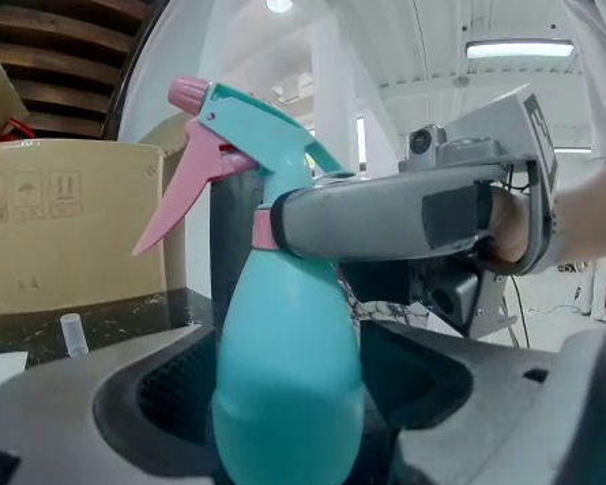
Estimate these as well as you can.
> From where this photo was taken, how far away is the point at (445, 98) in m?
About 2.113 m.
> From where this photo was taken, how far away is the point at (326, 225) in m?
About 0.063 m.
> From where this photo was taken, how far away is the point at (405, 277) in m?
About 0.140 m.
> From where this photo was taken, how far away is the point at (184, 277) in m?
About 0.600 m.
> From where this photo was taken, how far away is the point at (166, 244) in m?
About 0.658 m.
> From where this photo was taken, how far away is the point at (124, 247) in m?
About 0.280 m.
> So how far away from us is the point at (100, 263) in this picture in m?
About 0.249 m.
